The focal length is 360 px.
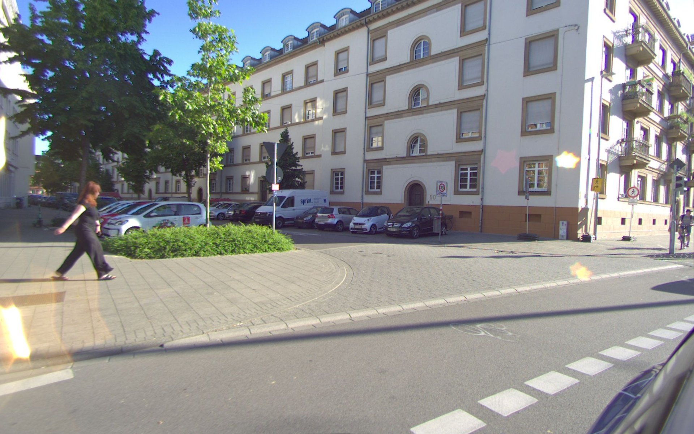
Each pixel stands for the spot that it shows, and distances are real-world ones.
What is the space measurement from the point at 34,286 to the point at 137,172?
165ft

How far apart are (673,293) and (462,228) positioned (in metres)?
15.1

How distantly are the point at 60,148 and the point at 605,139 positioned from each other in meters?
29.8

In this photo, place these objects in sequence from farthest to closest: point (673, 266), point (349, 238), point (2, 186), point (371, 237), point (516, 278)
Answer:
point (2, 186)
point (371, 237)
point (349, 238)
point (673, 266)
point (516, 278)

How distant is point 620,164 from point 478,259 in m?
16.3

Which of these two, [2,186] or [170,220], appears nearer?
[170,220]

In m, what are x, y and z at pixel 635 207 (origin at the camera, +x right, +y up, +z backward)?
(18.89, 0.31, -23.11)

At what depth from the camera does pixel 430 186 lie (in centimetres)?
2361

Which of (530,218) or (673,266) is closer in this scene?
(673,266)

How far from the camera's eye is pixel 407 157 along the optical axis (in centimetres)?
2474

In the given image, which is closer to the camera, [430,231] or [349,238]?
[349,238]

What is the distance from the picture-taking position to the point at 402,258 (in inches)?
413

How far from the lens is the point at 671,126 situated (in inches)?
1080

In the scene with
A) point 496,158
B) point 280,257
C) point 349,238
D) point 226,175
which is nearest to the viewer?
point 280,257

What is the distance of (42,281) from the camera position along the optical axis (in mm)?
6200

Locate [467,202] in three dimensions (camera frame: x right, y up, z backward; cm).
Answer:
(765, 59, -2187)

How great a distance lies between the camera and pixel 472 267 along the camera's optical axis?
371 inches

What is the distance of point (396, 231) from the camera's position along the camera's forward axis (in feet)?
59.4

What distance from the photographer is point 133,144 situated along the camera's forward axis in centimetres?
1979

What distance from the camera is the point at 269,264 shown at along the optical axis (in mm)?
8770

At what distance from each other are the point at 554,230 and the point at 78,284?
784 inches

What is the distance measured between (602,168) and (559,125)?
421 centimetres

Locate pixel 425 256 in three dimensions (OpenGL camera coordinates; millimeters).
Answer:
(2533, -1284, -10965)
